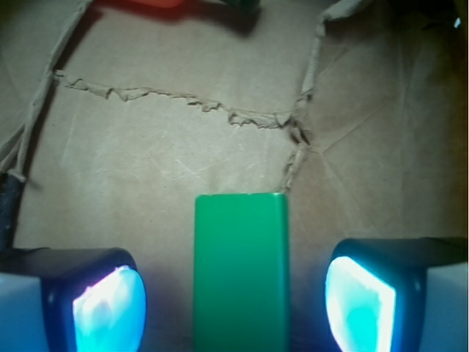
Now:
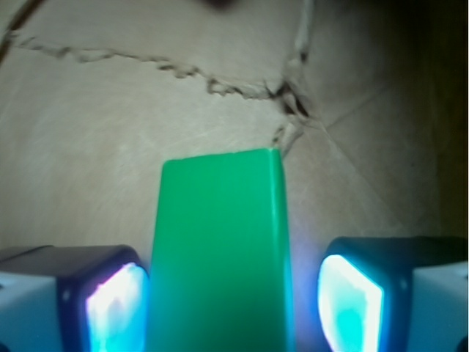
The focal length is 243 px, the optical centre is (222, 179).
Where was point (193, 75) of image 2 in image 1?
[216, 108]
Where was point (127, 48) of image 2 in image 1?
[161, 86]
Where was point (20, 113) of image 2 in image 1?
[78, 145]
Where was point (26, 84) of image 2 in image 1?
[81, 120]
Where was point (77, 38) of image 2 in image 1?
[118, 79]
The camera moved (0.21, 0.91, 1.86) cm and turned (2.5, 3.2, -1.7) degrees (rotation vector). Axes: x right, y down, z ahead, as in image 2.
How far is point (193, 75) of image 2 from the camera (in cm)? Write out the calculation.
In image 1: (216, 108)
Lens distortion: small
Without the rotation = (216, 108) rotated by (-2.5, -3.2, 1.7) degrees = (204, 119)
Shift in y = 119 - 75 = 44 px
Pixels from centre = 119 - 179 = -60 px
Depth = (focal length * move down - pixels from centre * move ahead) / shift = (243 * 0.91 - (-60) * 1.86) / 44 = (221.13 - (-111.6)) / 44 = 332.73 / 44 = 7.6 cm
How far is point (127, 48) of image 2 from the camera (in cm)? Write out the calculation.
In image 1: (161, 86)
Lens distortion: too large to triangulate
Depth by eye ≈ 7.4 cm
